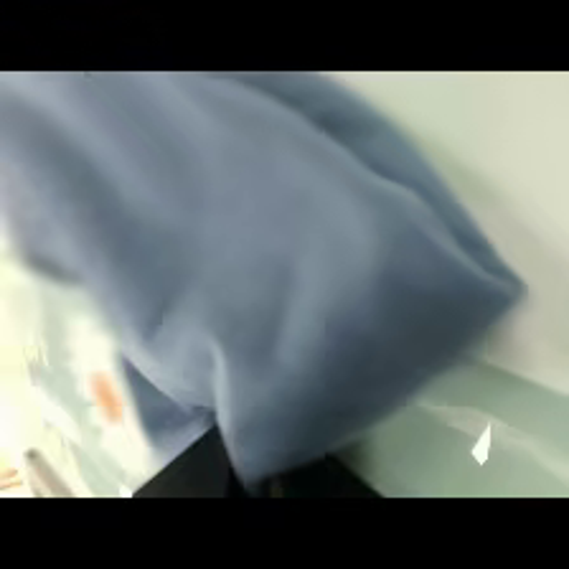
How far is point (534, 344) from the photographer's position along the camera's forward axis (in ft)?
0.441

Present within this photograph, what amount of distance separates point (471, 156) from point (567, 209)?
24mm

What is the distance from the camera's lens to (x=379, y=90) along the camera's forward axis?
14.4 cm

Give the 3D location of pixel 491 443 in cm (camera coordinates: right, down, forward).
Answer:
(6.4, 3.3, 15.3)

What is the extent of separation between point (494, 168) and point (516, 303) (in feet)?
0.102

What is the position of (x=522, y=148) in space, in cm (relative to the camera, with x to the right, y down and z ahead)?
(5.7, -3.5, 12.1)

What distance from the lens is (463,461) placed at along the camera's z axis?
0.163 metres

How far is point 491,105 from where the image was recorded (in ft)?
0.403

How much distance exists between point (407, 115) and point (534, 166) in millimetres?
34

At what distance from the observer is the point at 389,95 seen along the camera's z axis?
0.142 m

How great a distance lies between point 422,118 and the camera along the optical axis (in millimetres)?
137

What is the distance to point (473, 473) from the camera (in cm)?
16.1

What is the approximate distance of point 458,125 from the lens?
130 millimetres

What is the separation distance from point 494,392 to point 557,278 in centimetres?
3.6

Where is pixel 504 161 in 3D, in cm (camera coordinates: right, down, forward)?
(5.5, -3.3, 12.5)

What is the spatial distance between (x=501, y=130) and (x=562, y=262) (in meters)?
0.031

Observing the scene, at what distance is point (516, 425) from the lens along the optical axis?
0.477 ft

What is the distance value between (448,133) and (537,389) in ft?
0.208
